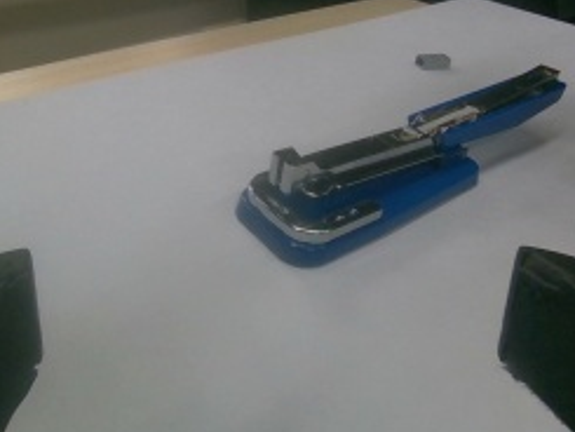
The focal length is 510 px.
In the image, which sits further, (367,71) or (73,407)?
(367,71)

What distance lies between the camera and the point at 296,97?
365 mm

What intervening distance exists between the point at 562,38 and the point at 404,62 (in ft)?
0.587

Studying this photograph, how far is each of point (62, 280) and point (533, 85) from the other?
28.3 cm

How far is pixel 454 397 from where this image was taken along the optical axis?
0.185 m

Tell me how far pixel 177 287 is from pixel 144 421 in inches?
2.43

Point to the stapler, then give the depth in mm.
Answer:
(374, 177), 250 mm

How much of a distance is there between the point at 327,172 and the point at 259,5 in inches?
55.16

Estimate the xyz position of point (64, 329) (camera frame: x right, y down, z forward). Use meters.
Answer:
(-0.085, 0.044, 0.183)

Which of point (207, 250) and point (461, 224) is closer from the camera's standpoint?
point (207, 250)

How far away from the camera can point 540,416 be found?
0.184 meters

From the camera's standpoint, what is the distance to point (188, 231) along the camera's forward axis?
0.780ft

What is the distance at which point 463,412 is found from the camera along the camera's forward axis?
18.1 cm

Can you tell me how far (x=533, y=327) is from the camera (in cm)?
9.0

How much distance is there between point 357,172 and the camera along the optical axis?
247 mm

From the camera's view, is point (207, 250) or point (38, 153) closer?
point (207, 250)

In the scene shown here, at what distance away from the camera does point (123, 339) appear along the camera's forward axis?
184mm

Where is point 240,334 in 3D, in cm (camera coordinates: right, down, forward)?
(-1.8, 4.6, 19.4)
